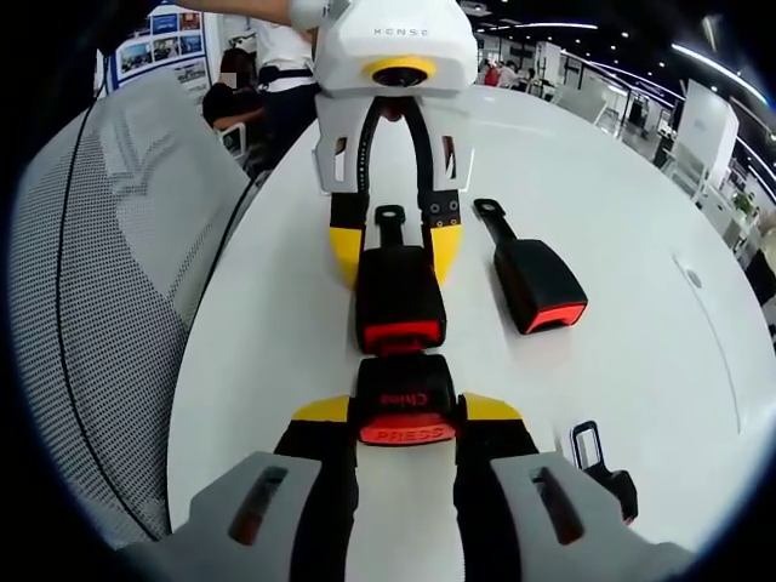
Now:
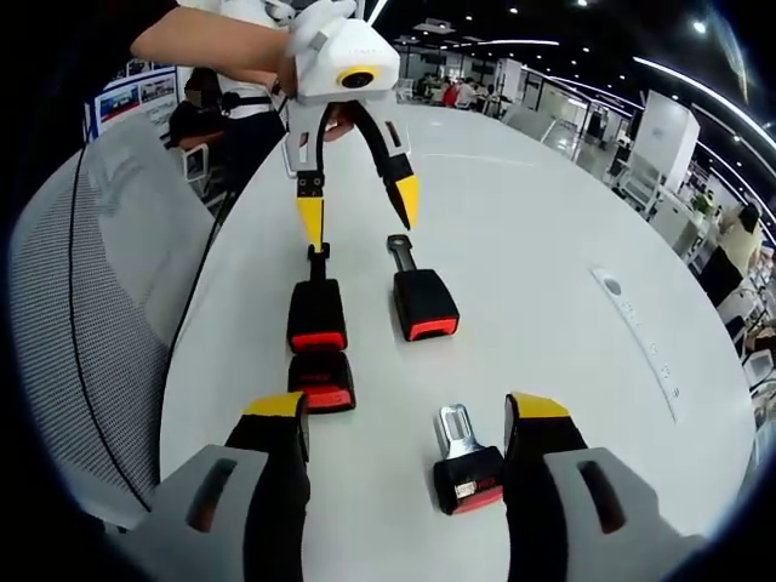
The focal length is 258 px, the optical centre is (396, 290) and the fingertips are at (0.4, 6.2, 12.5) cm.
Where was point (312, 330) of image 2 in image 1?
[397, 317]
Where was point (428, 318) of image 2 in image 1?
[553, 304]
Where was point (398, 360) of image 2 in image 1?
[510, 360]
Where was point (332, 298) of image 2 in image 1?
[424, 271]
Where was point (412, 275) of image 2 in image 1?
[519, 246]
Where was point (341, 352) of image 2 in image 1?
[435, 352]
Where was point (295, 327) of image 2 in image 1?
[368, 314]
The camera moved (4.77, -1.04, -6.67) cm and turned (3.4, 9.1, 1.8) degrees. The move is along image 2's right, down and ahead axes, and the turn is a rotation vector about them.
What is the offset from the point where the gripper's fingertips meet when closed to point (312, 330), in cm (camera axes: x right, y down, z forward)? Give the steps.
Same point in image 1: (397, 317)
Lens distortion: too large to triangulate
Depth by eye: about 19.5 cm
Right of the camera: about -6.7 cm
Down from the camera: about 3.2 cm
From the fingertips = (right, down, depth) - fingertips = (-6.7, 3.2, 19.5) - (0.4, 6.2, 12.5) = (-7.1, -3.0, 7.0) cm
Would the fingertips close on that exact spot? no
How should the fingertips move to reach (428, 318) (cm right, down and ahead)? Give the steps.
Same point in image 1: (553, 304)
Lens distortion: too large to triangulate
Depth by eye: about 21.7 cm
Right of the camera = (x - centre x) * depth / focal length = (428 - 396) * 21.7 / 258 = 2.7 cm
Down from the camera = (y - centre y) * depth / focal length = (318 - 290) * 21.7 / 258 = 2.4 cm
From the fingertips = (right, down, depth) - fingertips = (2.7, 2.4, 21.7) - (0.4, 6.2, 12.5) = (2.3, -3.8, 9.2) cm
Would the fingertips close on that exact spot? no
